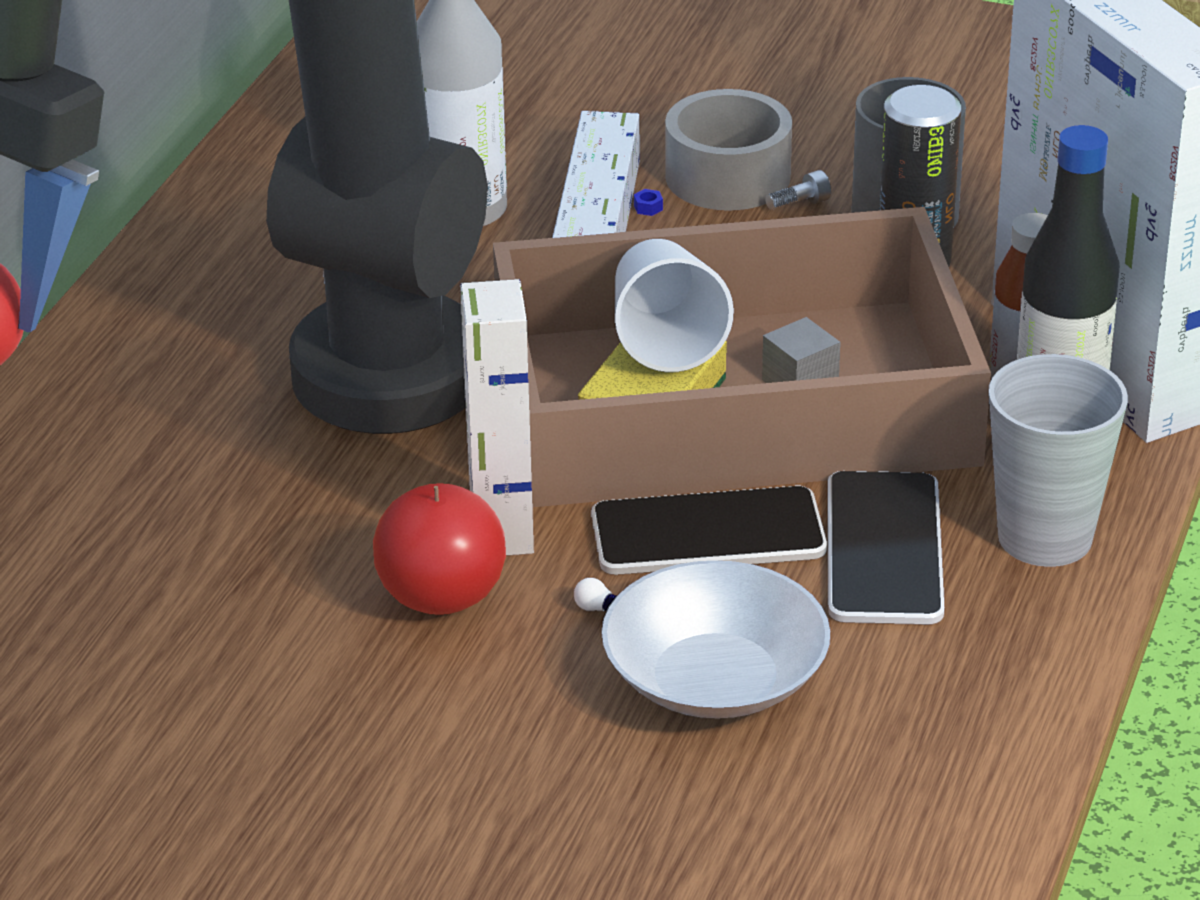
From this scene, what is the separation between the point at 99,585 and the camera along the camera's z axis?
1996 millimetres

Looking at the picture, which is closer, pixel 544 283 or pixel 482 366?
pixel 482 366

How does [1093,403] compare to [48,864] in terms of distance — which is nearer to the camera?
[48,864]

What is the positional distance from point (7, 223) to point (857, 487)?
25.54 inches

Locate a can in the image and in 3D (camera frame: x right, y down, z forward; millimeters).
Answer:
[922, 156], at (222, -202, 2192)

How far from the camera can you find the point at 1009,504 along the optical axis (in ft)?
6.500

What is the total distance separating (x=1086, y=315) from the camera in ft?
6.610

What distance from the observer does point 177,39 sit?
246.0cm

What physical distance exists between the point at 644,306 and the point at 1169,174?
378 millimetres

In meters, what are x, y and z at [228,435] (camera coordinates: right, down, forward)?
(-0.248, -0.010, 2.121)

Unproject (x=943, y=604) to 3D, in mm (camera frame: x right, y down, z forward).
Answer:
(212, 95, 1960)

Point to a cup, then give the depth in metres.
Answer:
(670, 307), 2.164 metres

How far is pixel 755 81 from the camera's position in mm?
2486

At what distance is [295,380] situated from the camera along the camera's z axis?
7.014ft

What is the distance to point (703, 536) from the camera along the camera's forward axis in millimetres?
2015

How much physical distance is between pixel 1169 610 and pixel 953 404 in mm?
935

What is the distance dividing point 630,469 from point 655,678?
0.184 meters

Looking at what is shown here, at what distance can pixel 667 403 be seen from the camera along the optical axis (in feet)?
6.625

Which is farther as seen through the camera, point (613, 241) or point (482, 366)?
point (613, 241)
